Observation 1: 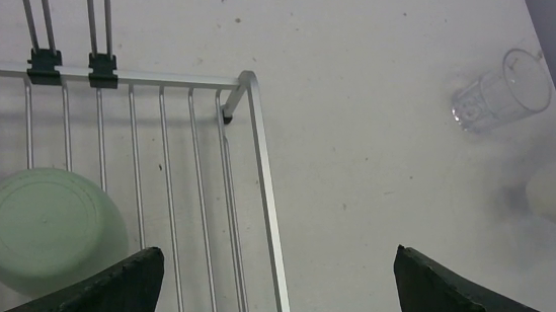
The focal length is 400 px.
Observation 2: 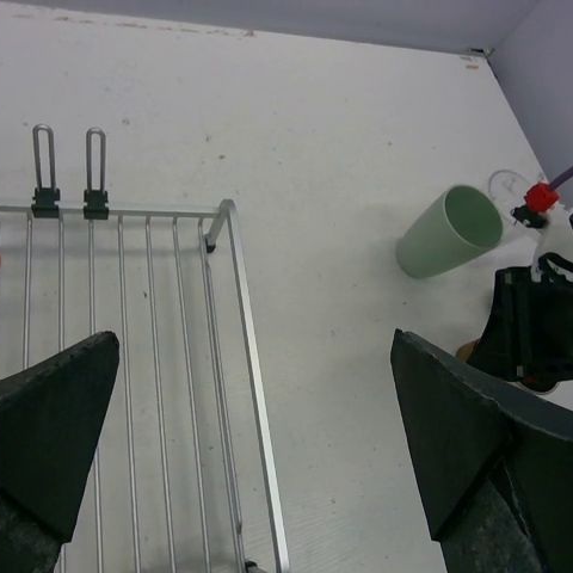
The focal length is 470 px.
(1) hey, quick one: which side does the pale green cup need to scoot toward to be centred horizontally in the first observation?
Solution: Right
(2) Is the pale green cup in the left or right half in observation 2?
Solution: Right
